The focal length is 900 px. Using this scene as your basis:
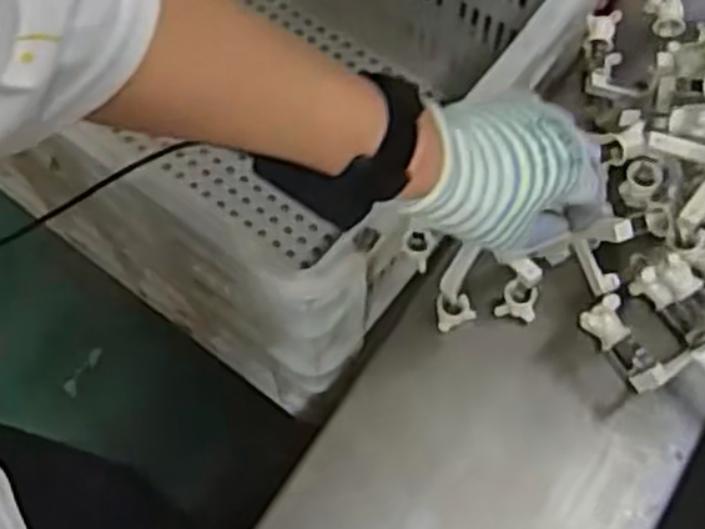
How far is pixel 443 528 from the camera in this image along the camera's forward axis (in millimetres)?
654

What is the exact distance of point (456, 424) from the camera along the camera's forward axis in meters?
0.677

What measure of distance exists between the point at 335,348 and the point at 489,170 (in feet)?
1.097

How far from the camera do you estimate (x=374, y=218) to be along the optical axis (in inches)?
24.84

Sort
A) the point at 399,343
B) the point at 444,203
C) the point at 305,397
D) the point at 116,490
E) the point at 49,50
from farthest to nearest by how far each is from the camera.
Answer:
the point at 305,397 > the point at 399,343 > the point at 116,490 > the point at 444,203 > the point at 49,50

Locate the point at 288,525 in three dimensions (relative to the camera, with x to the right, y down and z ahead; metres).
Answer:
(-0.047, 0.192, 0.669)

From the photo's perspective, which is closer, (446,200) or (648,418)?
(446,200)

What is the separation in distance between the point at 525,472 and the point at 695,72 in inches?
13.17

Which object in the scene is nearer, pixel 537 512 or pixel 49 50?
pixel 49 50

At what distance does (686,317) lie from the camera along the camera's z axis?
0.730 meters

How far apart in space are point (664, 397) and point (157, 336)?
0.871 meters

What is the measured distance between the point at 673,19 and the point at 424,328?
32.1 centimetres

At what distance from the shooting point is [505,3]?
0.935 metres

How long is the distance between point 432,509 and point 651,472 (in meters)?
0.171

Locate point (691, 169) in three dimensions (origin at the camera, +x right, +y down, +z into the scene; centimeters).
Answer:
(25.8, -7.3, 68.8)

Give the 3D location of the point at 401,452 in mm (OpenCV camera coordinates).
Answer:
(36, 139, 674)

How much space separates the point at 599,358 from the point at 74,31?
0.516 m

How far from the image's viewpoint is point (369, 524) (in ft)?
2.163

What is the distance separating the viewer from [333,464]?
2.238 ft

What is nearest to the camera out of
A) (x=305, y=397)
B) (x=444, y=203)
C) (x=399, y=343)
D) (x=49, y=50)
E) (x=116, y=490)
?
(x=49, y=50)

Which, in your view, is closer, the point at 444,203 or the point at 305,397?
the point at 444,203

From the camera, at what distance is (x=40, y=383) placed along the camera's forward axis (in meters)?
1.366

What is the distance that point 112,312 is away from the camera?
138.5 centimetres
